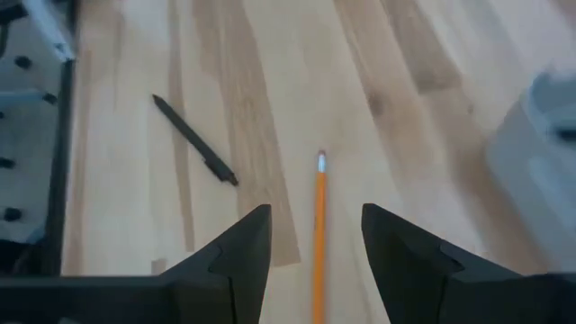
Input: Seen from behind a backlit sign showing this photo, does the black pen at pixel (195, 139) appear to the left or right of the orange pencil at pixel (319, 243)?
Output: right
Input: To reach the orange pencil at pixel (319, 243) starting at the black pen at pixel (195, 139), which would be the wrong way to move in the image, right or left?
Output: left
